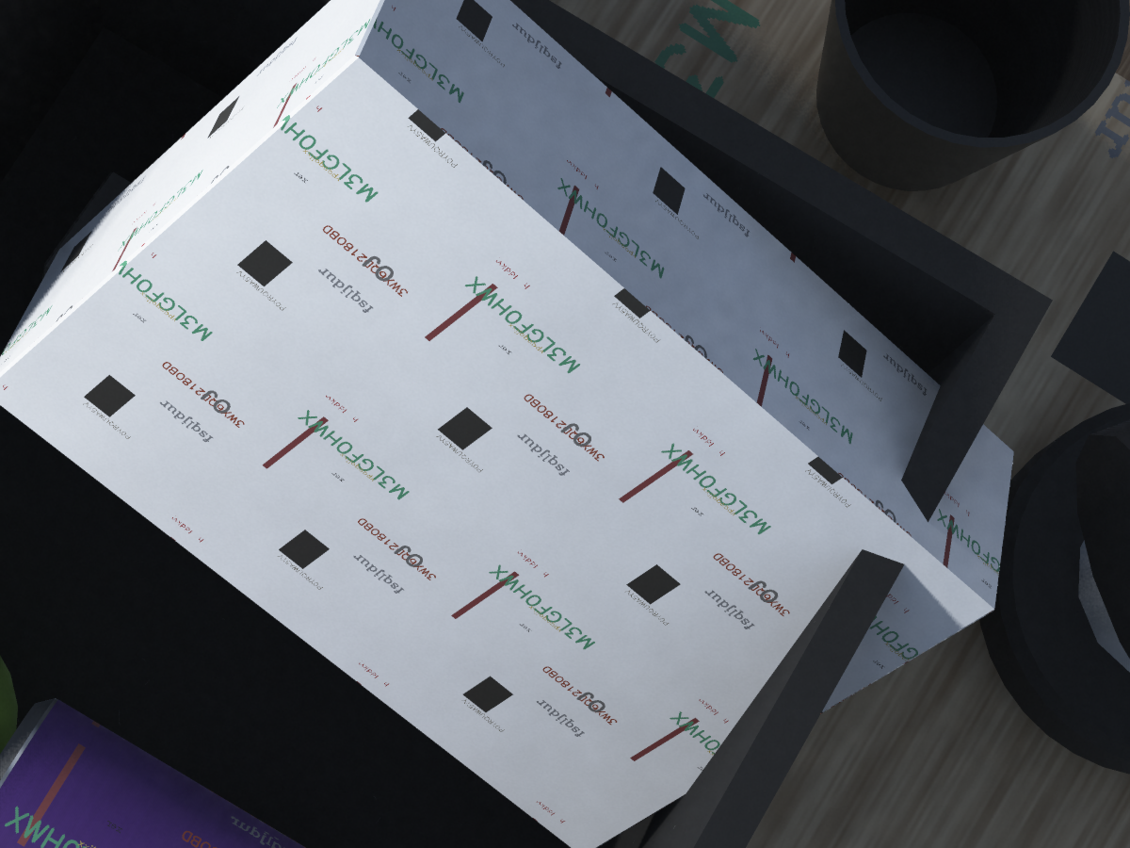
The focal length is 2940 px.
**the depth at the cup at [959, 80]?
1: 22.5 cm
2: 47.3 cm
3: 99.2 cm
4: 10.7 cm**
3

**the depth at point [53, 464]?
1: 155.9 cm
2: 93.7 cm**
2

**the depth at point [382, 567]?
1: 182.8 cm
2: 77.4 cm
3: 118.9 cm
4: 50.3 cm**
2

